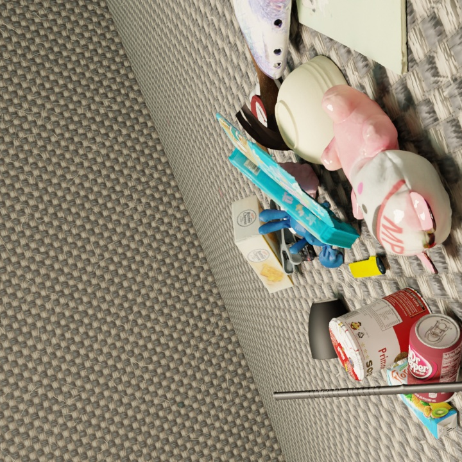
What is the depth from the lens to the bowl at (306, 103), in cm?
80.4
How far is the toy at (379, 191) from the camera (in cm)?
64.7
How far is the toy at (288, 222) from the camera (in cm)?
99.0
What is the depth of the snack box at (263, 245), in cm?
122.5
